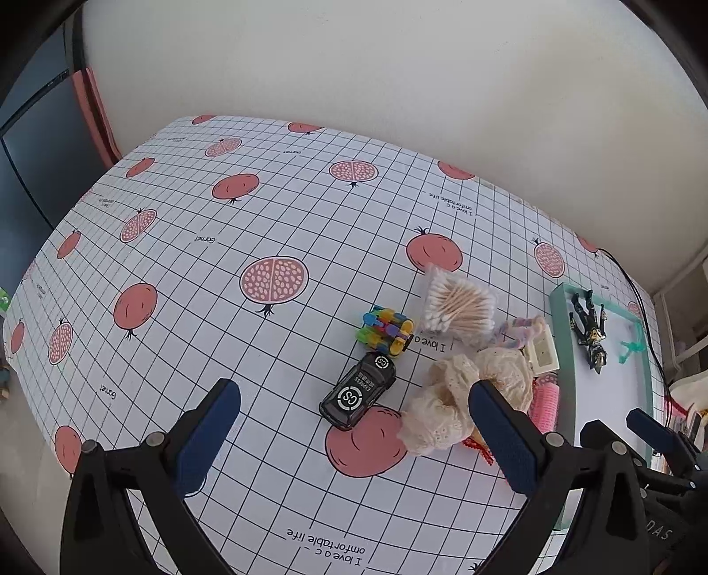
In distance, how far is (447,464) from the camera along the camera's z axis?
0.653 feet

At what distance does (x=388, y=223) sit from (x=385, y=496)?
0.297 m

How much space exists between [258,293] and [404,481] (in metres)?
0.225

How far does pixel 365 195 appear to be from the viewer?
34.8 centimetres

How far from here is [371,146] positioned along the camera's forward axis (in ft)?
1.363

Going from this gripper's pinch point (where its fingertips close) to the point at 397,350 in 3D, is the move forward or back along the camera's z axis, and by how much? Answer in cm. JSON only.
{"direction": "forward", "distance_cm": 9.0}

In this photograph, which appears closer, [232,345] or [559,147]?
[232,345]

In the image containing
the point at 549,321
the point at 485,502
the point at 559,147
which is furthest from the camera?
the point at 559,147

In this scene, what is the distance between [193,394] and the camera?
0.210 metres

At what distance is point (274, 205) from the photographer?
0.328 meters

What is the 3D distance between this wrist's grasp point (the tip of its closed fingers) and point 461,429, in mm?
105

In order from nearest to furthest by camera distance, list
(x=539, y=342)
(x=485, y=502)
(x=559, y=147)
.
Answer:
(x=485, y=502)
(x=539, y=342)
(x=559, y=147)

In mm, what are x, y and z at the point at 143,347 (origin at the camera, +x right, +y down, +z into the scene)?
(-223, 46, 223)

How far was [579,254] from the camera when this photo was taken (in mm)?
347

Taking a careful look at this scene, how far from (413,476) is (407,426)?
0.062 m

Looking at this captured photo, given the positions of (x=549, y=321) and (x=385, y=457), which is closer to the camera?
(x=385, y=457)

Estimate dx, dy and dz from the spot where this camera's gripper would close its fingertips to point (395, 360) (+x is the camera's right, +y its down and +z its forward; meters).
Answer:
(0.040, 0.017, 0.113)

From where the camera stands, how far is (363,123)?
47.4 centimetres

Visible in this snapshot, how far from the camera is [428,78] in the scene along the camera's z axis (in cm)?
34.8

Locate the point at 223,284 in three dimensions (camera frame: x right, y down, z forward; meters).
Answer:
(-0.138, -0.021, 0.267)

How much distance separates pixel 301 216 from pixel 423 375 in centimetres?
23.1

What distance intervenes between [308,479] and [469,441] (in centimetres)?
13.8

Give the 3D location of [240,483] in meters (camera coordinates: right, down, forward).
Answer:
(-0.095, 0.151, 0.178)

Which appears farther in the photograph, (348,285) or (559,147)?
(559,147)

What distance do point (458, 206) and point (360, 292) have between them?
0.214 m

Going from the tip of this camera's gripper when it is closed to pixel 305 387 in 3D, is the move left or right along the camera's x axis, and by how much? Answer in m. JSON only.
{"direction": "left", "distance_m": 0.041}

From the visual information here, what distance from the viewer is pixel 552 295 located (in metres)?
0.288
